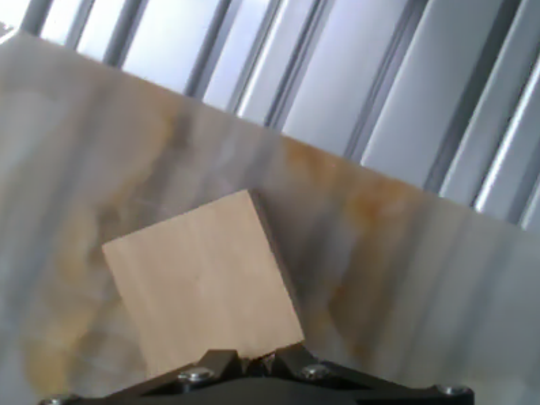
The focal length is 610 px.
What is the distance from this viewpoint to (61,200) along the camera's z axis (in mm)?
286

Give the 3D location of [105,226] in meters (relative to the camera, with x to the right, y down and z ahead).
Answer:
(-0.077, 0.011, 0.287)

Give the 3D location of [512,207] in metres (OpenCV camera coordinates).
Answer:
(0.113, 0.002, 0.289)

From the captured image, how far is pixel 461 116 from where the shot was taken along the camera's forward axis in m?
0.286

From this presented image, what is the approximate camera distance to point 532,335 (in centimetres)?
29.3

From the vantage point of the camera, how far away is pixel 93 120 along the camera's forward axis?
0.284 m

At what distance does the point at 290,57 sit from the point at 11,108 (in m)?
0.131

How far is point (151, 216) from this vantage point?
0.287 m

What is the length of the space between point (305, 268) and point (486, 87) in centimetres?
11.9

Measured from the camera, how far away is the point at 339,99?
285 mm

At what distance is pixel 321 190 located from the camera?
11.31 inches

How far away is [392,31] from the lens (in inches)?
11.16

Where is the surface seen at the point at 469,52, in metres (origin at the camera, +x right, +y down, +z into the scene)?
(0.093, -0.070, 0.284)

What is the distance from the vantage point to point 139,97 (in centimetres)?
28.4

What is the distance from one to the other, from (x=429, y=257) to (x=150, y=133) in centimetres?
14.3

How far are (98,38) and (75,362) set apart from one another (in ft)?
0.498

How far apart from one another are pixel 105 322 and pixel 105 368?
0.87 inches

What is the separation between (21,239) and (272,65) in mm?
143
